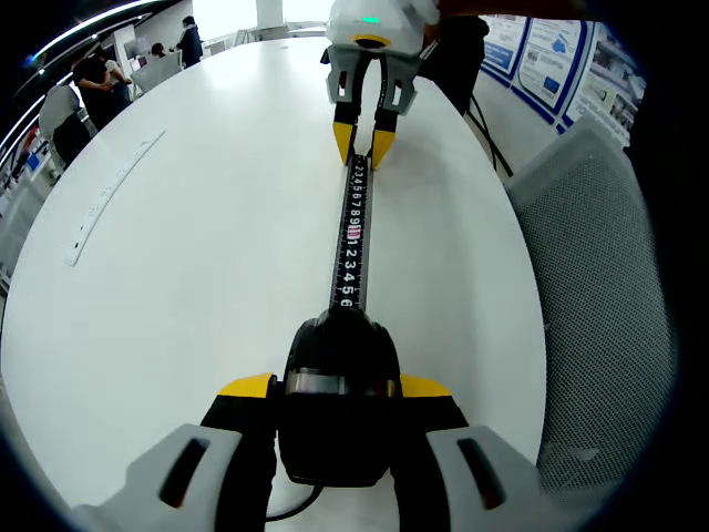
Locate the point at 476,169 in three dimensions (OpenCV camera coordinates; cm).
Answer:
(18.1, -14.1, 26.6)

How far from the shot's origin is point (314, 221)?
195 millimetres

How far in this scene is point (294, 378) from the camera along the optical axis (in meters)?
0.07

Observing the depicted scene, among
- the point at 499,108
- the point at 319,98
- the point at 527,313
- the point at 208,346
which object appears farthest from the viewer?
the point at 499,108

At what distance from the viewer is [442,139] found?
0.29 metres

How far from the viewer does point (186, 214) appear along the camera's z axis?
0.19 meters

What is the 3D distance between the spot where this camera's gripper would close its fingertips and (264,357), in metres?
0.06

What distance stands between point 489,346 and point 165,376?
25.3cm

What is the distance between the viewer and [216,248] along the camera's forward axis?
6.91 inches

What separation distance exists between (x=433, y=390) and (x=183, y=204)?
0.872 feet

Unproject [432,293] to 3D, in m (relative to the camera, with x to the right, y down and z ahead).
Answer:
(0.068, 0.018, 0.174)

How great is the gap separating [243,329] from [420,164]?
25.3 cm

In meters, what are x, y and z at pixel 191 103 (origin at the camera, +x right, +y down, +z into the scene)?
(-0.350, -0.377, 0.338)

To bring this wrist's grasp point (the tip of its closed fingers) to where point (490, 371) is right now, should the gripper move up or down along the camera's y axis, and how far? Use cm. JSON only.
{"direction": "down", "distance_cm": 2.1}

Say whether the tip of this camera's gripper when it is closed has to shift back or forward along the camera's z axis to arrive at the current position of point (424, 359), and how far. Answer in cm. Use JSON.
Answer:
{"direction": "forward", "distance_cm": 3.4}

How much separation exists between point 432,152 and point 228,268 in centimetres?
27.7

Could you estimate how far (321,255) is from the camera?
0.18m

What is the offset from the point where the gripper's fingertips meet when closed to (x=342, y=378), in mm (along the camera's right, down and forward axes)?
(-5, -24, -45)

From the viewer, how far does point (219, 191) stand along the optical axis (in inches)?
8.12

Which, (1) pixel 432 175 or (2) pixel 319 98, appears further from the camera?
(2) pixel 319 98

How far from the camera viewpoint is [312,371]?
0.07m

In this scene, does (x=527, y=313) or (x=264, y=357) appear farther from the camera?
(x=527, y=313)

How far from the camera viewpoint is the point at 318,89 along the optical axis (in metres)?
0.35

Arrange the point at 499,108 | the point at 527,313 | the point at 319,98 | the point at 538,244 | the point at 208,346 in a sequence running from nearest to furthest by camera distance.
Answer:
1. the point at 208,346
2. the point at 527,313
3. the point at 538,244
4. the point at 319,98
5. the point at 499,108

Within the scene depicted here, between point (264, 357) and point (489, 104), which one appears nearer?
point (264, 357)

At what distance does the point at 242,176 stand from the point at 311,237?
0.374ft

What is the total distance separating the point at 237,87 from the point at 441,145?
1.526 feet
